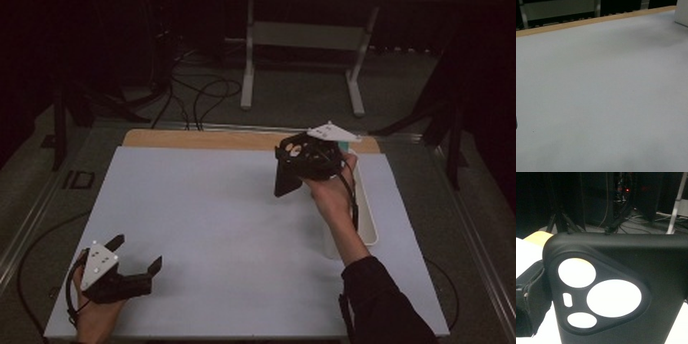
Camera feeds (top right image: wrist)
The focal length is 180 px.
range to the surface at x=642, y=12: 60 centimeters.
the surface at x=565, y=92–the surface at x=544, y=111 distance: 4 centimeters.
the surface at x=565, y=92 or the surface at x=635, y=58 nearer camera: The surface at x=565, y=92.
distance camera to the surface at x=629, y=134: 20 centimeters.
